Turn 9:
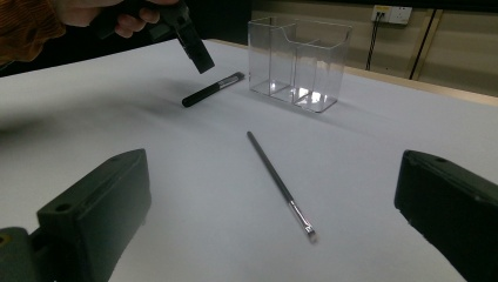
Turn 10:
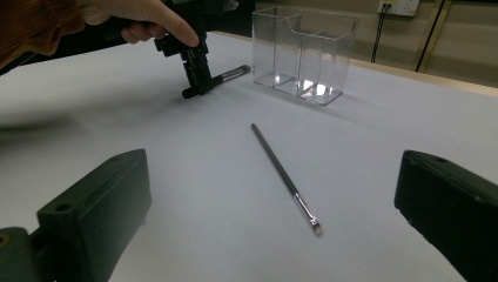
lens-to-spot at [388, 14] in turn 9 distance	50in
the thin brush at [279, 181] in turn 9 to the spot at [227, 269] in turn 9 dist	3in
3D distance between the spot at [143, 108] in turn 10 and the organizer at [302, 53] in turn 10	8in
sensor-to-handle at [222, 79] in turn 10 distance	16in
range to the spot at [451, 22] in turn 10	46in
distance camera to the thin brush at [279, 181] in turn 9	9in
